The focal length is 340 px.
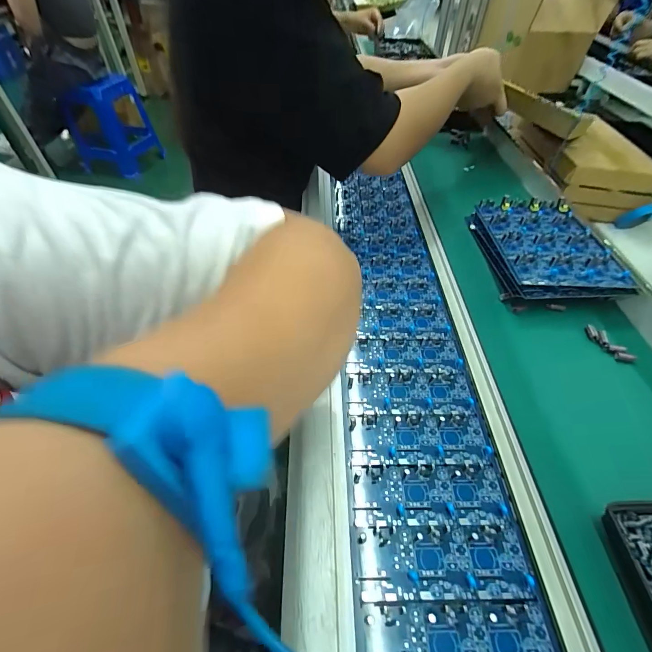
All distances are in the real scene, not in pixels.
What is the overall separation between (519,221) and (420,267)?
6.03 inches

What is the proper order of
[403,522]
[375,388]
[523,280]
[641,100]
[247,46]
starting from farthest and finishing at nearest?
[641,100] → [247,46] → [523,280] → [375,388] → [403,522]

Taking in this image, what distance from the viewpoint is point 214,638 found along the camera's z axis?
34.6cm

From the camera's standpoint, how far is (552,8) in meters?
1.020

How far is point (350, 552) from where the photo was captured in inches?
10.15

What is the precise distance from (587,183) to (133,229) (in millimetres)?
845

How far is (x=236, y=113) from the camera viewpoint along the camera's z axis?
711 millimetres

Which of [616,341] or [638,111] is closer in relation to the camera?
[616,341]

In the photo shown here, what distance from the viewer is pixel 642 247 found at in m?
0.721

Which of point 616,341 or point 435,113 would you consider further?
point 435,113

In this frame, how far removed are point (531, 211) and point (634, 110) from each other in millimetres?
970

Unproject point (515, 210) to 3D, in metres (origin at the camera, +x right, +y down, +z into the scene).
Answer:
(0.280, -0.168, 0.509)

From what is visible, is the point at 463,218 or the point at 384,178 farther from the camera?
the point at 384,178

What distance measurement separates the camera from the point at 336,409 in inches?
12.97

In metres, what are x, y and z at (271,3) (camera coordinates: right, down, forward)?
(-0.068, -0.403, 0.446)

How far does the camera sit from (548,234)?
0.462 m

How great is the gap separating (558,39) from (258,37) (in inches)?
39.44

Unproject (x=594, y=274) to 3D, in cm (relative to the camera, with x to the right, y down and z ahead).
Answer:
(31.5, -5.9, 40.2)

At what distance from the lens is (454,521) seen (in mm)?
274

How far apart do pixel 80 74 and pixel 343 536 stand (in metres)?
2.388

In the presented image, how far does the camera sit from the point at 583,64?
1099mm

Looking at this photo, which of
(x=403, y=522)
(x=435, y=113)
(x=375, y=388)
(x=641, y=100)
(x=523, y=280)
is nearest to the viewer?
(x=403, y=522)

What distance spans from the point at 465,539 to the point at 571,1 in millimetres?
1442
